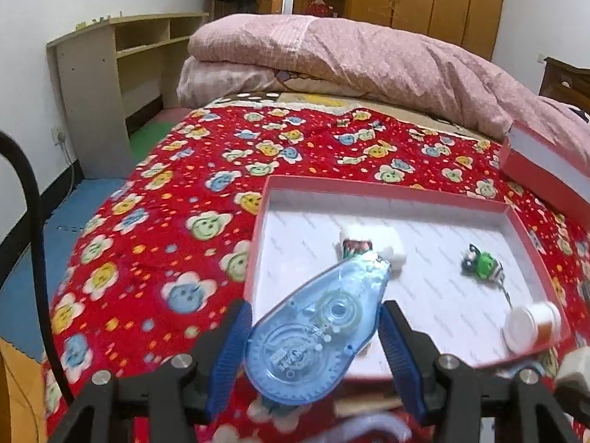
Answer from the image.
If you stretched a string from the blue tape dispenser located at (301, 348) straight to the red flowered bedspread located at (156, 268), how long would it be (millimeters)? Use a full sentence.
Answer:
The Euclidean distance from the blue tape dispenser located at (301, 348) to the red flowered bedspread located at (156, 268) measures 161 mm.
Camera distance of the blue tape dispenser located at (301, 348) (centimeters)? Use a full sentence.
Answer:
In camera coordinates, the blue tape dispenser located at (301, 348) has a depth of 10.4 cm.
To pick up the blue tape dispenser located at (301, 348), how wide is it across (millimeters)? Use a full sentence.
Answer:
Width-wise, the blue tape dispenser located at (301, 348) comes in at 36 mm.
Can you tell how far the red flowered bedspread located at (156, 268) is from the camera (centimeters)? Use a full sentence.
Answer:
The distance between the lens and the red flowered bedspread located at (156, 268) is 20.7 cm.
